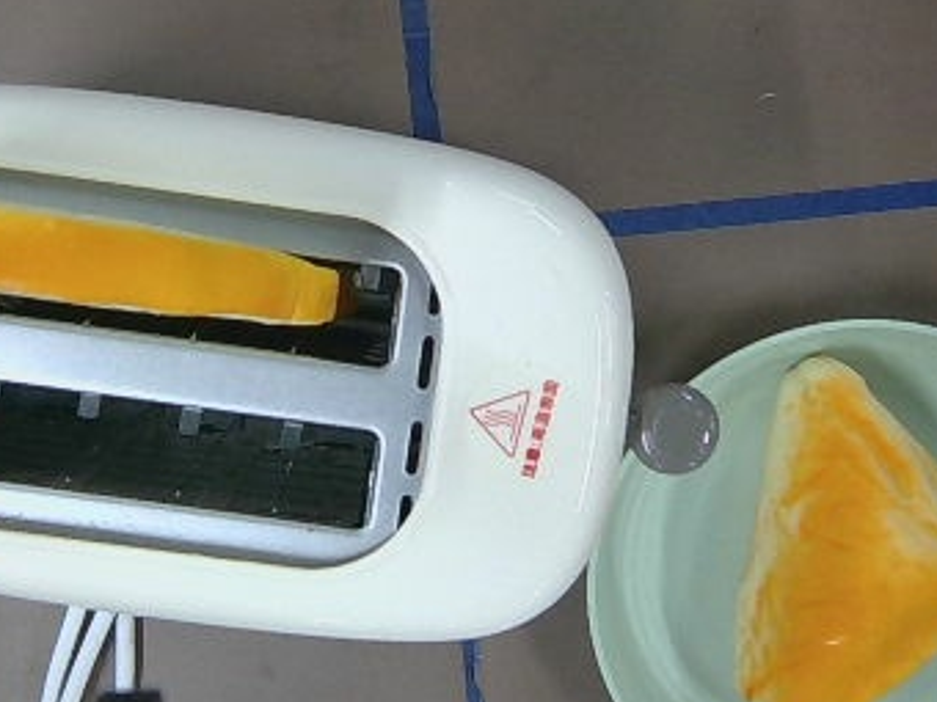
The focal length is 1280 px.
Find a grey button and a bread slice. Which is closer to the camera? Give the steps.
Grey button: at (676, 430), depth ≈ 34.0 cm
Bread slice: at (75, 257), depth ≈ 23.8 cm
Comparison: 23.8 < 34.0
Answer: bread slice
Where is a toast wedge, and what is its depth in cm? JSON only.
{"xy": [855, 551], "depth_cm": 44.3}
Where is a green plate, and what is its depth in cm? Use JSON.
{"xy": [671, 659], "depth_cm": 49.2}
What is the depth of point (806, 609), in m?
0.450
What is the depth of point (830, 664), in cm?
45.4
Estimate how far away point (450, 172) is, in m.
0.317
